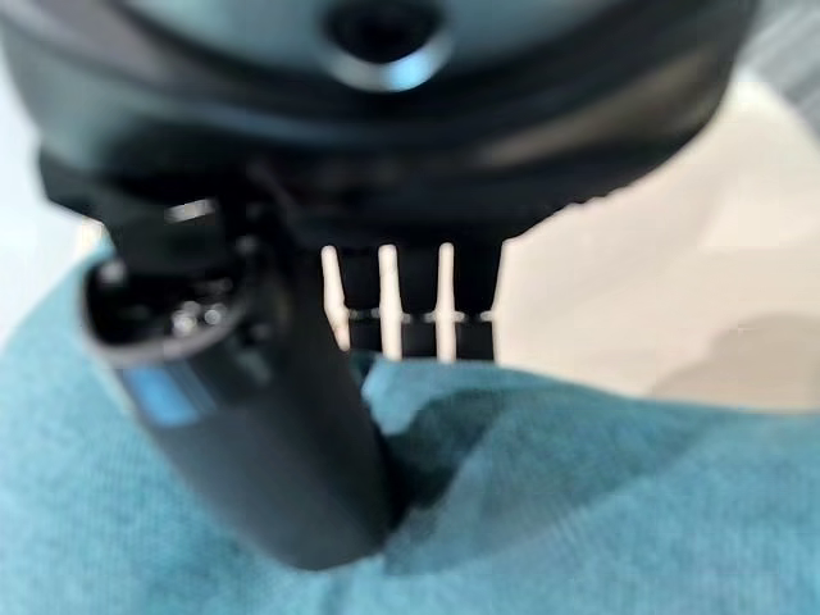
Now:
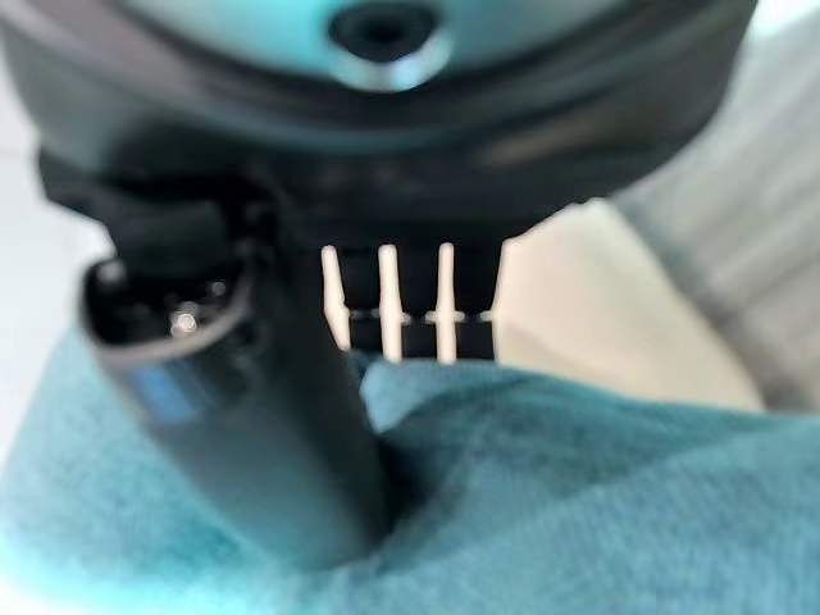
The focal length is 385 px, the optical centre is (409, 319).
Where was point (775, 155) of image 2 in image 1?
out of view
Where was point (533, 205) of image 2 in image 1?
on the gripper
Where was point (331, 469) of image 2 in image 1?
on the gripper
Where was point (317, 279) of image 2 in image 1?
on the gripper
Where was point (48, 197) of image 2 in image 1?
on the gripper
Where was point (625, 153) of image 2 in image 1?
on the gripper
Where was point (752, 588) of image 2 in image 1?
out of view
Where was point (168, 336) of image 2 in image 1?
on the gripper
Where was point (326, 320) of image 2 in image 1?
on the gripper
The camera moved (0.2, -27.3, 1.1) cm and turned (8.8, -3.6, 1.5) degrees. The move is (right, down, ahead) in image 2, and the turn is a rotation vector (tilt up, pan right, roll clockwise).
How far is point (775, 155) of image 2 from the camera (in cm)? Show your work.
In image 1: out of view, so can't triangulate
Depth: about 56.6 cm
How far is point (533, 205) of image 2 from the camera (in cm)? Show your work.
In image 1: it moves with the camera, so can't triangulate
Depth: about 6.2 cm
